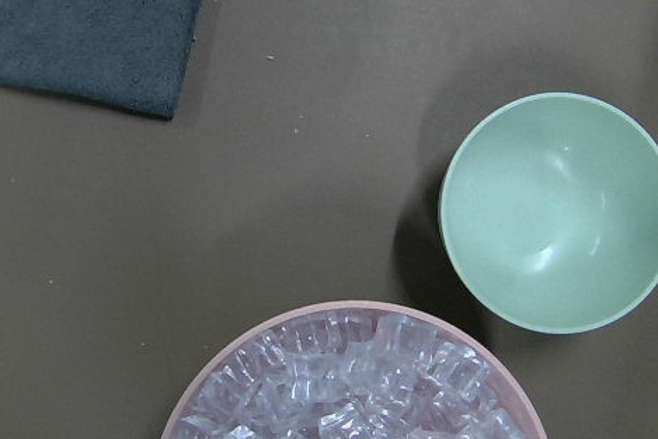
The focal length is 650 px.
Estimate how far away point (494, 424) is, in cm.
33.1
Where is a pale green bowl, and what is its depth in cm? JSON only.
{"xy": [559, 209], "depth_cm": 40.7}
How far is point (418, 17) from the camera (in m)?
0.419
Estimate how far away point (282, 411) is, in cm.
34.3
